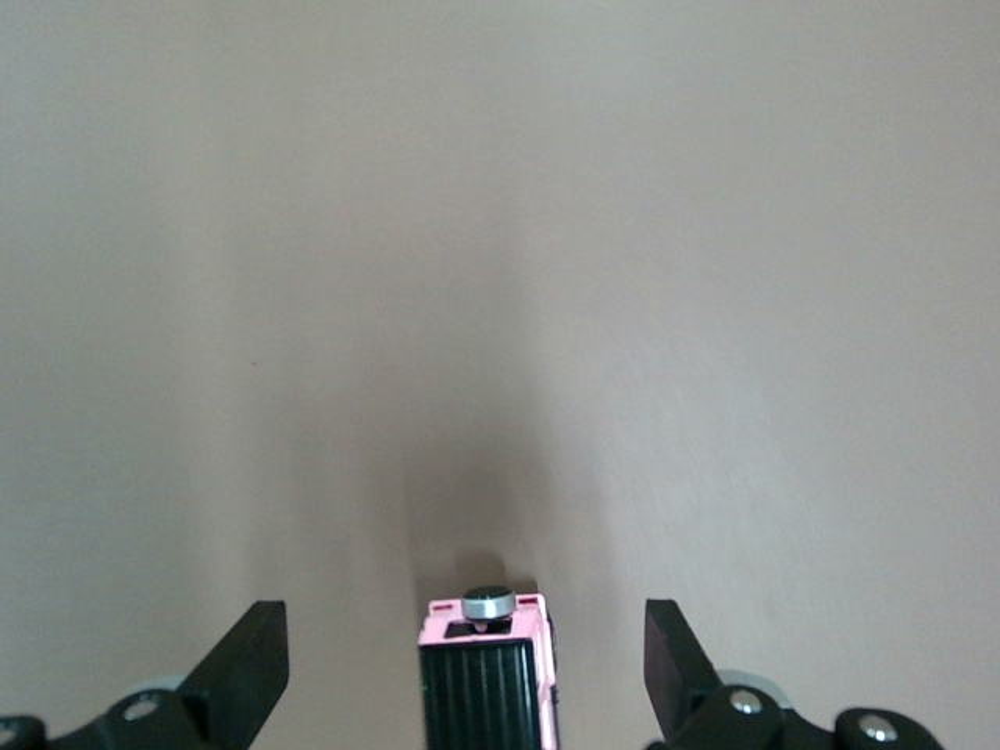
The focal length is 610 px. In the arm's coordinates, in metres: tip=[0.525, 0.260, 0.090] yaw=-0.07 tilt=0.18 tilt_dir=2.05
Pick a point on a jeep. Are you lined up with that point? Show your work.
Jeep: at (488, 674)
Going straight down, the gripper lands at: (503, 540)
Gap right in the image ≈ 0.000 m
Gap up in the image ≈ -0.034 m
Image right, in the arm's axes = (cos(yaw), sin(yaw)) = (cos(-0.07), sin(-0.07)) = (0.998, -0.070)
Image up, in the arm's axes = (-sin(yaw), cos(yaw)) = (0.070, 0.998)
Move = gap right · image right + gap up · image up = 0.000 · (0.998, -0.070) + (-0.034) · (0.070, 0.998) = (-0.002, -0.034) m
New position = tip + move = (0.525, 0.260) + (-0.002, -0.034) = (0.523, 0.226) m
Distance to move = √((-0.002)² + (-0.034)²) = 0.034 m
Lined up (within 0.02 m)? 0.034 ≥ 0.02, so no
